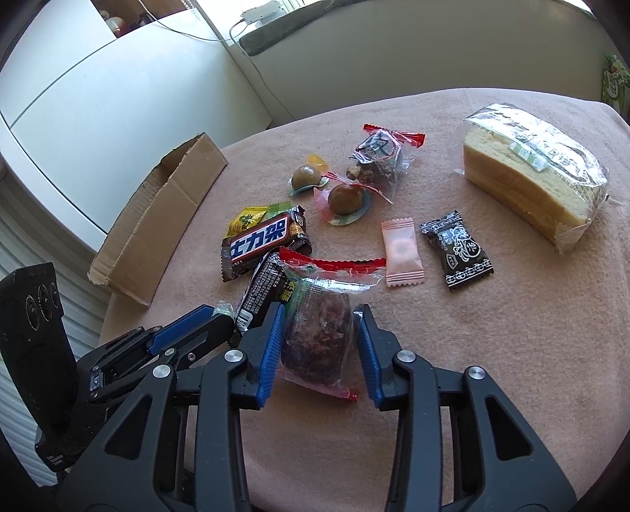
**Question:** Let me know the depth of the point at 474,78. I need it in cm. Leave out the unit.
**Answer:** 41

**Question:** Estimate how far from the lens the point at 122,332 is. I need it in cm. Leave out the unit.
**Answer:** 23

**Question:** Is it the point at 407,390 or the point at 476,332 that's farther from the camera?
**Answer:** point at 476,332

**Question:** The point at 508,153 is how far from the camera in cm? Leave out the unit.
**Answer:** 11

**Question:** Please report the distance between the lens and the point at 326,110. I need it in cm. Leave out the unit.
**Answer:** 65

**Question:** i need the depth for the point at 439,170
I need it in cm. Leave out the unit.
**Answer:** 16

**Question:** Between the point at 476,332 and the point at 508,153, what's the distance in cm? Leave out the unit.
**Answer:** 11

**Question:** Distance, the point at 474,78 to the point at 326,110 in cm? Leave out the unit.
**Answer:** 45

